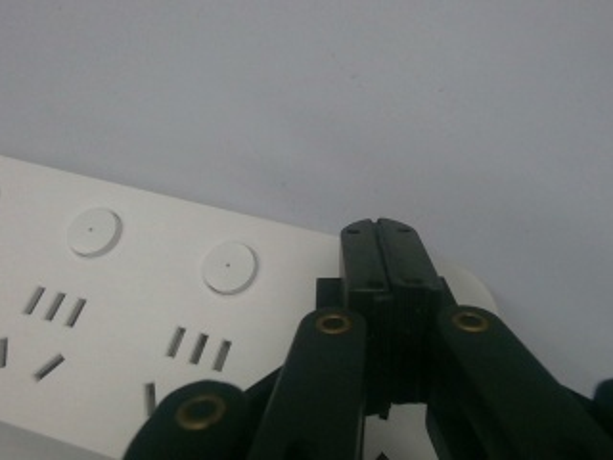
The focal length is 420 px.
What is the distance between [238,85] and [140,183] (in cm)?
5.9

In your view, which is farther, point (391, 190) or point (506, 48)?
point (506, 48)

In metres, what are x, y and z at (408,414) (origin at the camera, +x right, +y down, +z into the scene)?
(0.020, 0.036, 0.080)

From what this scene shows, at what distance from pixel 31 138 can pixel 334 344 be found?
0.17 m

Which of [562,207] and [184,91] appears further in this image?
[184,91]

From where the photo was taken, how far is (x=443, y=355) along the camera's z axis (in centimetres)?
6.3

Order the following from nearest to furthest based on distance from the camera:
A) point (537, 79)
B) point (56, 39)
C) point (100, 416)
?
1. point (100, 416)
2. point (537, 79)
3. point (56, 39)

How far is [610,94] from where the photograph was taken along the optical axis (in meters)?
0.17

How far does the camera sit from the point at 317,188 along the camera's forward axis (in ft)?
0.52

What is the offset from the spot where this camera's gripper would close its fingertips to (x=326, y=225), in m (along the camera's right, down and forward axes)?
(-0.007, -0.008, 0.039)

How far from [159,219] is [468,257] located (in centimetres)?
10.1

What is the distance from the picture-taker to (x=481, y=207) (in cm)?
14.9

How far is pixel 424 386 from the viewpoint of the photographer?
72 millimetres

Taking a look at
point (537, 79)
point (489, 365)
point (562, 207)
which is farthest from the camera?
point (537, 79)

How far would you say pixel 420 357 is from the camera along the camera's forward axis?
0.07 m

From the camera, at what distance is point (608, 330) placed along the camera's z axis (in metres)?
0.13

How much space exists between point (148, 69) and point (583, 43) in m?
0.19

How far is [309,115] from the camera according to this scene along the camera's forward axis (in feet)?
0.56

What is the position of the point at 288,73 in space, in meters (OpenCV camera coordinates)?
(-0.008, -0.068, 0.182)

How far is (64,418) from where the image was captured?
101mm

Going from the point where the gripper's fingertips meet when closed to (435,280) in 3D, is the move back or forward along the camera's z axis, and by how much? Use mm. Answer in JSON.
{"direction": "back", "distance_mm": 40}

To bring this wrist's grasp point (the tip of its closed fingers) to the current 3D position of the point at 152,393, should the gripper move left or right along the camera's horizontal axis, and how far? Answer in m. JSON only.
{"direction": "left", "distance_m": 0.052}

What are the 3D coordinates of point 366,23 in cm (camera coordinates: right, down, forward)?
(2.8, -9.5, 19.0)

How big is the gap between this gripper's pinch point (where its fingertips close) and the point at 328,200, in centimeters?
4.8

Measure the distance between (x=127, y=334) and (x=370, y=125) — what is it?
0.380 ft

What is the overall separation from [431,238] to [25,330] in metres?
0.12
